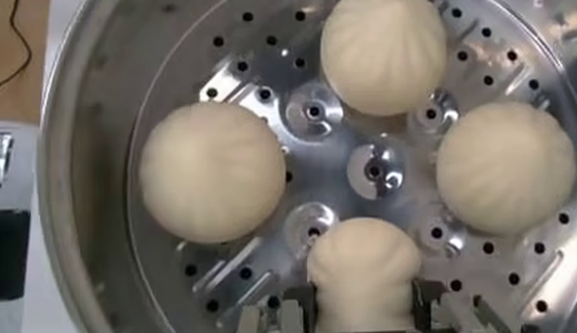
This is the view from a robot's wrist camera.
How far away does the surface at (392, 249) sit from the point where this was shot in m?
about 0.218 meters
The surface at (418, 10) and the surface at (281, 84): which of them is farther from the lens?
the surface at (281, 84)
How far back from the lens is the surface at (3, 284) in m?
about 0.867 meters
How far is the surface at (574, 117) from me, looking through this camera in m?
about 0.239 meters
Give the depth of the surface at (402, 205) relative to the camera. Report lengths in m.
about 0.254 meters
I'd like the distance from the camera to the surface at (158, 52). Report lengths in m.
about 0.267 meters
